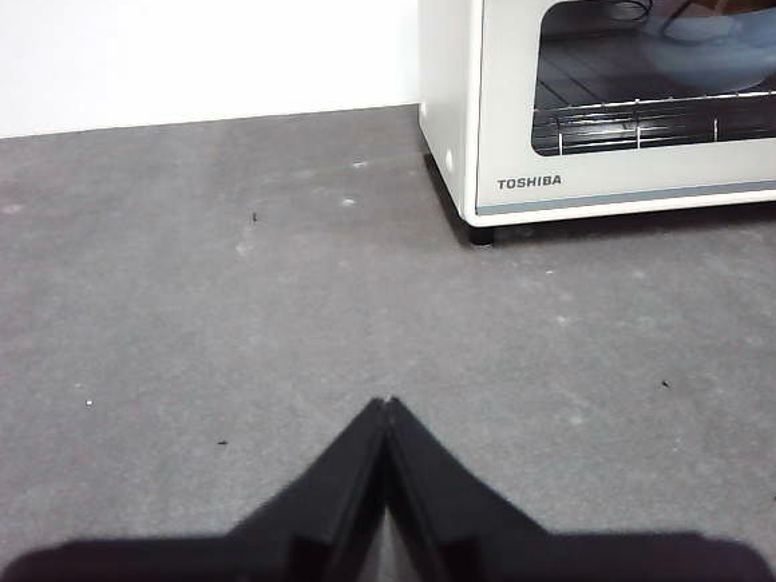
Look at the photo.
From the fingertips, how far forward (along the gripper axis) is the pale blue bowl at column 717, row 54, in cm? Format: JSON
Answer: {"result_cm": 28.1}
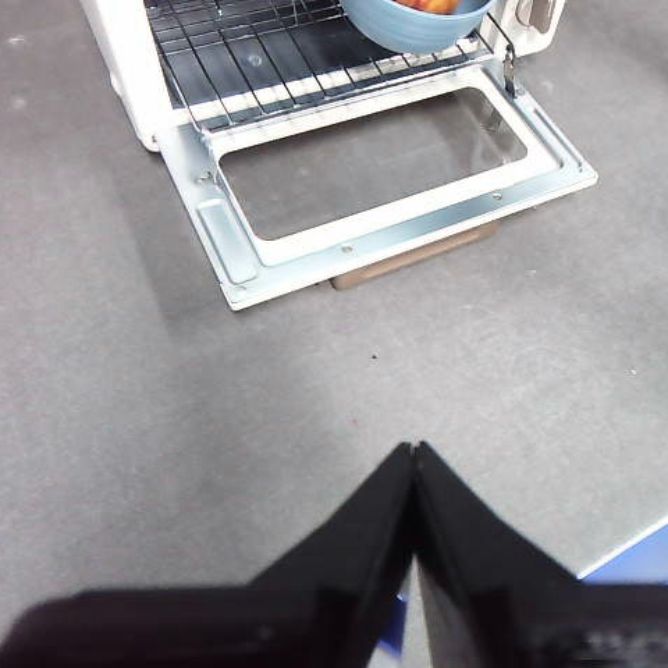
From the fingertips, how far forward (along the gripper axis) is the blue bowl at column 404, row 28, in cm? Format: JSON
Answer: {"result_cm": 38.2}
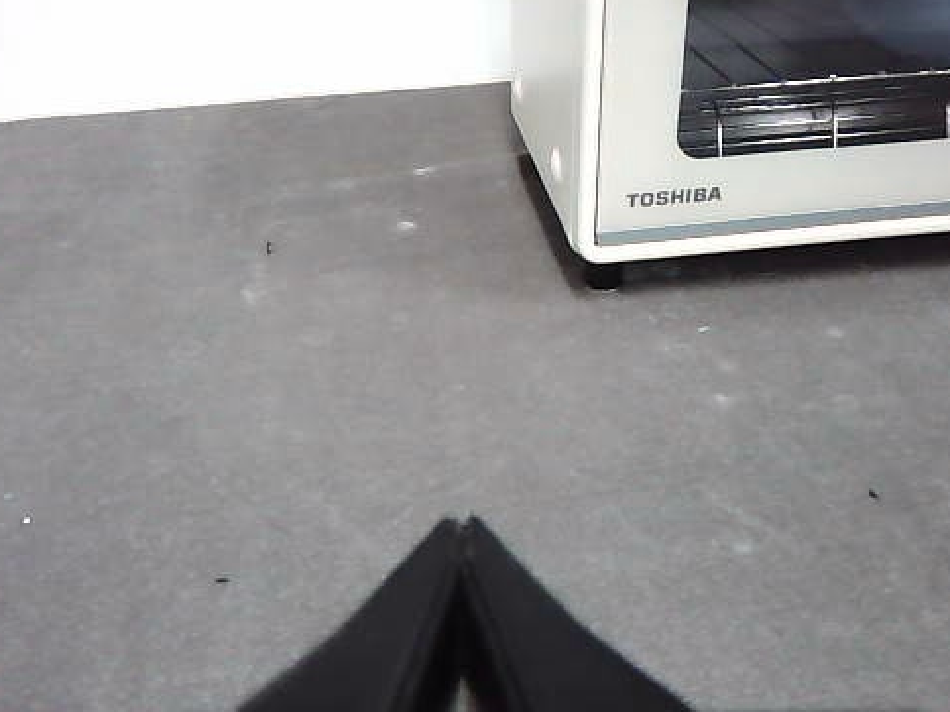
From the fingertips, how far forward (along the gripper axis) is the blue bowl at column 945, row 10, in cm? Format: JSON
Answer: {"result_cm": 28.1}
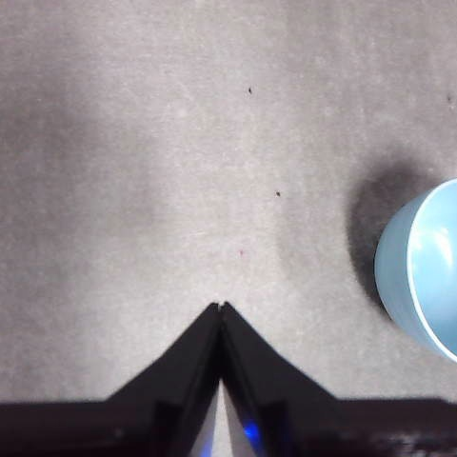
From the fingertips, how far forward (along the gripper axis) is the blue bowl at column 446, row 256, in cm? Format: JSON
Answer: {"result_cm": 20.2}
